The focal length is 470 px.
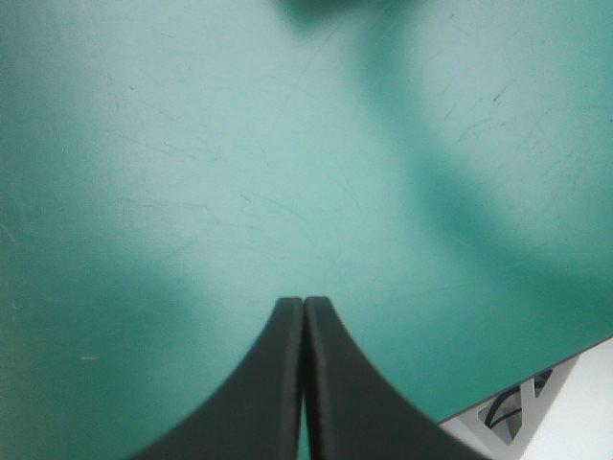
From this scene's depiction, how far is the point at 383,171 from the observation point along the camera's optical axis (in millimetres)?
356

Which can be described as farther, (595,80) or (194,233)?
(595,80)

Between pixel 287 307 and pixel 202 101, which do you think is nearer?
pixel 287 307

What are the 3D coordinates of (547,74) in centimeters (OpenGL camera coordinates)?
(21.5, 11.6, -42.0)

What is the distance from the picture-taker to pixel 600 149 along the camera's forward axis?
1.413ft

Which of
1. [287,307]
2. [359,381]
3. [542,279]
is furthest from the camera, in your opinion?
[542,279]

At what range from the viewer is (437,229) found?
0.365 m

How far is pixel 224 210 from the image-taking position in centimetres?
31.4

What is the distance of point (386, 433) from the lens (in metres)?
0.064

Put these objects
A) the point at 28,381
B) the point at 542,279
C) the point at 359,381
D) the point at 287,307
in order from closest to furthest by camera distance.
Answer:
the point at 359,381
the point at 287,307
the point at 28,381
the point at 542,279

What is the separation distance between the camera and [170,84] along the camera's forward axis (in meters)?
0.312

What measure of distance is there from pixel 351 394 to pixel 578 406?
564 mm

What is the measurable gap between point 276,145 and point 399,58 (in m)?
0.126

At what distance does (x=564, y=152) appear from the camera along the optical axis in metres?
0.416

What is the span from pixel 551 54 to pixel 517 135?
8.8 cm

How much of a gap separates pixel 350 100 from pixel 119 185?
0.174 meters

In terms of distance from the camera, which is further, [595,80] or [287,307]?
[595,80]

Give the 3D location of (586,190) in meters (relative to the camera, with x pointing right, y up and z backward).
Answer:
(0.249, 0.014, -0.420)

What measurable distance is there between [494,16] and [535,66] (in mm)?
57

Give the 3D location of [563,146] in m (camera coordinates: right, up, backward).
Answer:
(0.227, 0.052, -0.416)

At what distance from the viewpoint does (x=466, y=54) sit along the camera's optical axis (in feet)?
1.293

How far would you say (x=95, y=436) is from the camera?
0.914 ft

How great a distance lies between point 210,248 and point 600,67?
393 mm
